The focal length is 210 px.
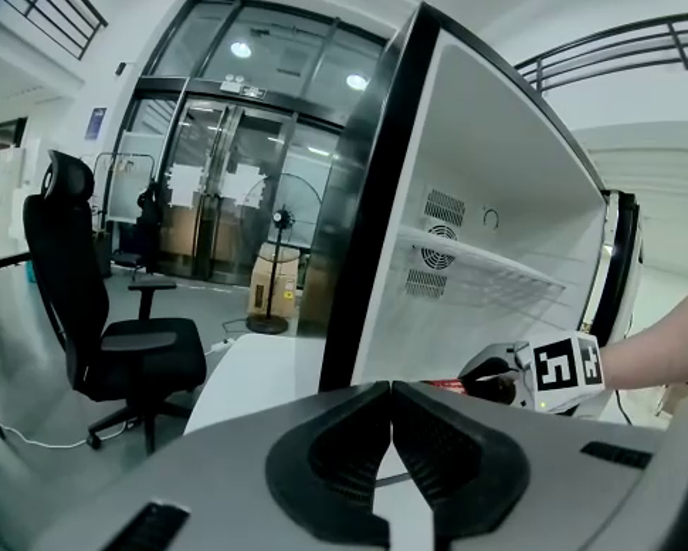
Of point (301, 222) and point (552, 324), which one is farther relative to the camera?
point (301, 222)

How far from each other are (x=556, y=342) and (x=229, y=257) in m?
3.367

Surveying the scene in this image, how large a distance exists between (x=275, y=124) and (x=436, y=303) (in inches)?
133.65

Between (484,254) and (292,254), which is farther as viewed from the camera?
(292,254)

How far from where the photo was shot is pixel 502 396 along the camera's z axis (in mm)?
224

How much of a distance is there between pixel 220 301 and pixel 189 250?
1.013 meters

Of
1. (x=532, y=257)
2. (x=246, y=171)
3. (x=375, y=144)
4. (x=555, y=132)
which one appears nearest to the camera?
(x=375, y=144)

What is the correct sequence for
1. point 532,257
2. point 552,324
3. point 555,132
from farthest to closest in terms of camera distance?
point 532,257
point 552,324
point 555,132

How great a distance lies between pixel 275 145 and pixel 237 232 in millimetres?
1311

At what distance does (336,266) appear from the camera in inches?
5.62

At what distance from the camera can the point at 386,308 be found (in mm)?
377

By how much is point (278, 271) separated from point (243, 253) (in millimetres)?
1045

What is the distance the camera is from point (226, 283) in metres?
3.005

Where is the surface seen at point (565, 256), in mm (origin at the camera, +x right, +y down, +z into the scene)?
(384, -35, 254)

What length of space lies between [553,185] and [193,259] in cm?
361.8

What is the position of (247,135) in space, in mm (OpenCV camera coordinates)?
(-1418, -1930, 2672)

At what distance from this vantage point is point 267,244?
256.5 centimetres

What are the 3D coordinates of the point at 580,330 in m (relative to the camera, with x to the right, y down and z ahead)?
(0.391, 0.096, 0.221)

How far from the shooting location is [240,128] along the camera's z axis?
262.8 centimetres

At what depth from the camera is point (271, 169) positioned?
2.828 metres

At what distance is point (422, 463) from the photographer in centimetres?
7.2

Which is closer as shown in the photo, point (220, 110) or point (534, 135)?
point (534, 135)

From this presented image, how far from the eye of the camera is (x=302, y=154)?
2878 millimetres
